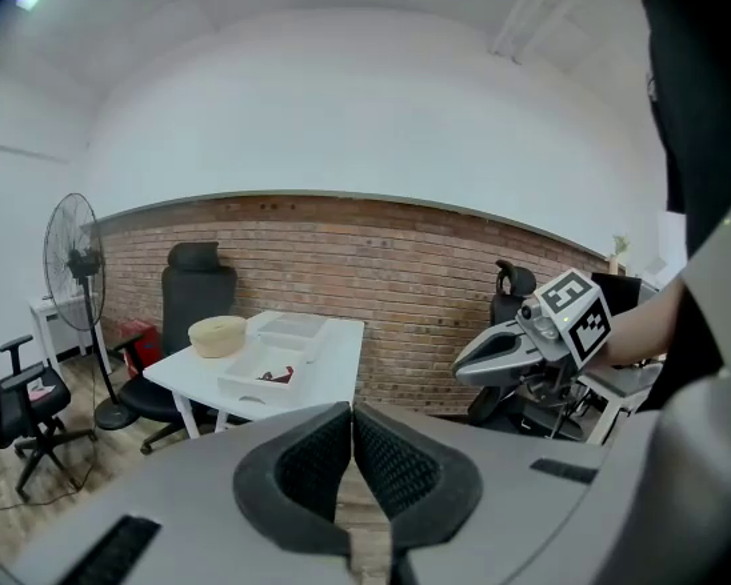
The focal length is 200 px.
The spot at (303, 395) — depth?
17 inches

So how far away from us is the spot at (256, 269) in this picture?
43 inches

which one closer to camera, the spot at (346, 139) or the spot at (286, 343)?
The spot at (286, 343)

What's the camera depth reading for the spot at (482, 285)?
45 inches

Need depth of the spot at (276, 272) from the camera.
43 inches

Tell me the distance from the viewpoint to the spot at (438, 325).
46 inches

